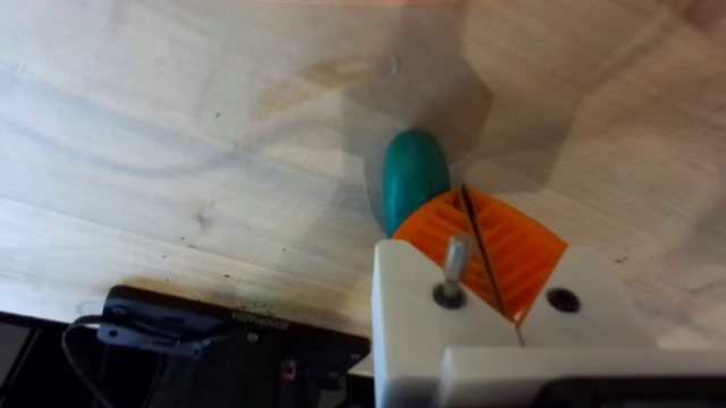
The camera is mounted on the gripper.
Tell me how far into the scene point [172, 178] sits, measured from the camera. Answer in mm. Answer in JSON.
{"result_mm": 215}
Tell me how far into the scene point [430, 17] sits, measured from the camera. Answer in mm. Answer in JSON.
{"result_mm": 163}
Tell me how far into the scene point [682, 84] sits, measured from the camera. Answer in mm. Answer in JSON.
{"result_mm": 185}
